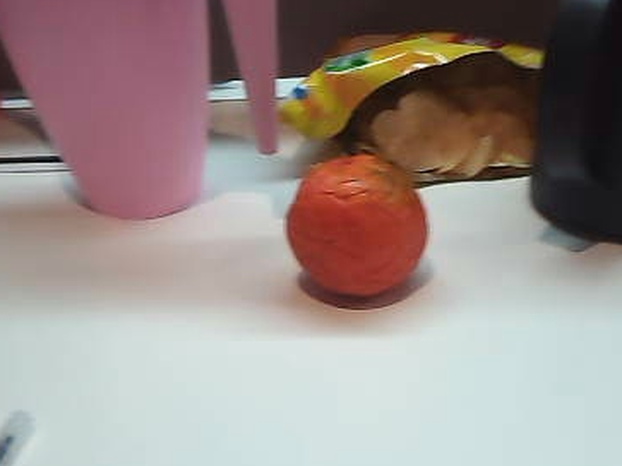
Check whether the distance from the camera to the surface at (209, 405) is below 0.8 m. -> yes
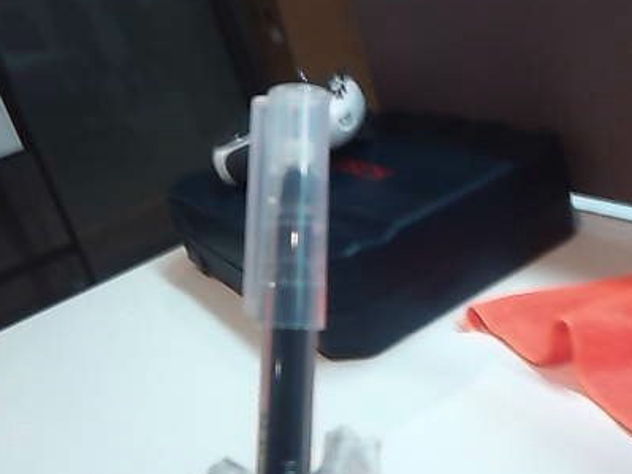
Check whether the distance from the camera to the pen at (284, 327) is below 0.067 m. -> no
